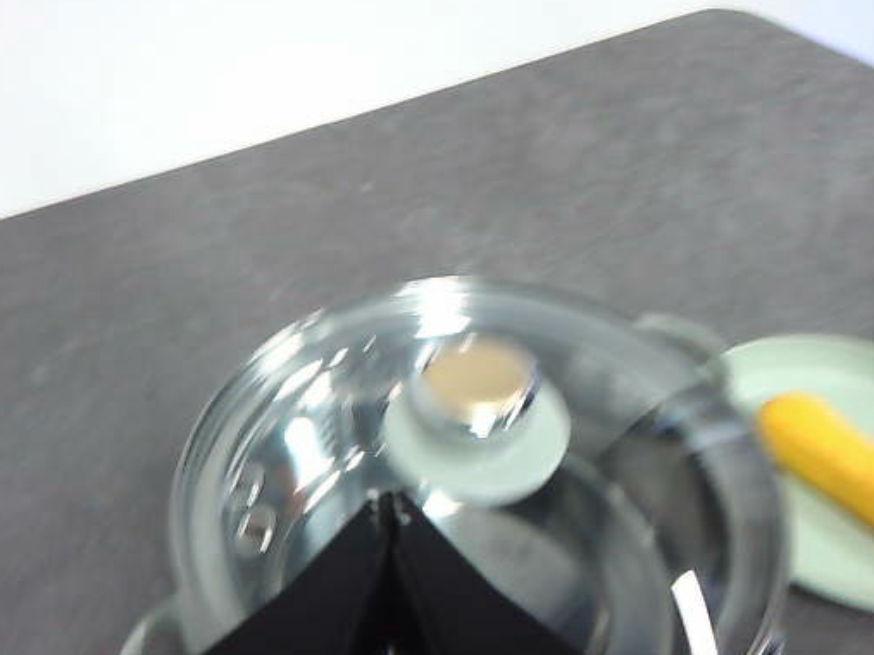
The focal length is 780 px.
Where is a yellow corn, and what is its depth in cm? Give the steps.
Position in the image: (811, 438)
Edge pixels: (833, 499), (872, 442)
Apparent size = sqrt((872 - 833)**2 + (499 - 442)**2) = 69 px
Actual size ~ 4.2 cm
Depth = focal length * actual size / apparent size = 780 * 4.2 / 69 = 47.5 cm
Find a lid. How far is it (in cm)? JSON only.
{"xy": [419, 402], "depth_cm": 28.3}
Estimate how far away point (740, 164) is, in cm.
73.4
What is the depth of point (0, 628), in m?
0.439
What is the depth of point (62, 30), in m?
0.654
